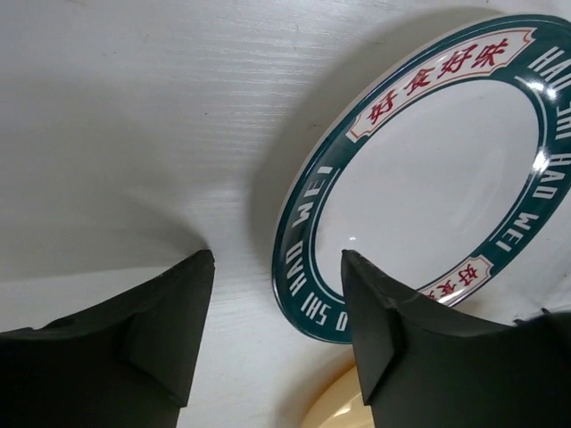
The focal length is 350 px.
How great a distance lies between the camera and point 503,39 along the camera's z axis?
12.2 centimetres

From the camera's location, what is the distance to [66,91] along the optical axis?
9.3cm

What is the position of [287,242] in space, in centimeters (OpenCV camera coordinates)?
(0.0, 0.9, 14.0)

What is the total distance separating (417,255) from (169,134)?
155 mm

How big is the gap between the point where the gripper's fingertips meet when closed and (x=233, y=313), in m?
0.046

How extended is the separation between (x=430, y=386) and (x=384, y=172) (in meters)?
0.107

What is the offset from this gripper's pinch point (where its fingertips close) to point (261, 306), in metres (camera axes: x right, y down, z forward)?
(-0.008, 0.029, 0.032)

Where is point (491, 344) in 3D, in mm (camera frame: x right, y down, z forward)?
(25, 16, 43)

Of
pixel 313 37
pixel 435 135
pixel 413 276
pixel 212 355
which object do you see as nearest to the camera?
pixel 313 37

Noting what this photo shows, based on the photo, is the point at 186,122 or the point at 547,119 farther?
the point at 547,119

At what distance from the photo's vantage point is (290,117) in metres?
0.122

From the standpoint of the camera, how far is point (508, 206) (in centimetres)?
20.8

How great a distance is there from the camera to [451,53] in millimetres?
117

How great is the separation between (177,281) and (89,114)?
0.055 meters

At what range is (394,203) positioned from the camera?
0.169 metres

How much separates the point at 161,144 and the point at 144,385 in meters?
0.070

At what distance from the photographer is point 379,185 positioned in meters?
0.158

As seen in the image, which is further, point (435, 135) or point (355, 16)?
point (435, 135)

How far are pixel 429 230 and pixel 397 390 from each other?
13.3 cm

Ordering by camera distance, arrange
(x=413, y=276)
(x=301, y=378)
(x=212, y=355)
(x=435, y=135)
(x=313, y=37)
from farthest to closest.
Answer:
(x=301, y=378) → (x=413, y=276) → (x=212, y=355) → (x=435, y=135) → (x=313, y=37)

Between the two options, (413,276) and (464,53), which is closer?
(464,53)

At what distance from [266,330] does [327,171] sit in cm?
10.6

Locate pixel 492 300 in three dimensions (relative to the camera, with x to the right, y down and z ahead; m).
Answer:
(0.173, 0.069, 0.293)

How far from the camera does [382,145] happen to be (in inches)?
5.67

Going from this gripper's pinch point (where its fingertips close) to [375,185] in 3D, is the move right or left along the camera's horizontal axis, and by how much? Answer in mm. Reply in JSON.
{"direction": "right", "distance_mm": 45}

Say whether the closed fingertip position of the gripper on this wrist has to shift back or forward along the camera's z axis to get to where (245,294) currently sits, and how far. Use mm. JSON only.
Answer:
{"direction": "forward", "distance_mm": 21}

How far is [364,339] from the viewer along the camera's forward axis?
0.358 feet
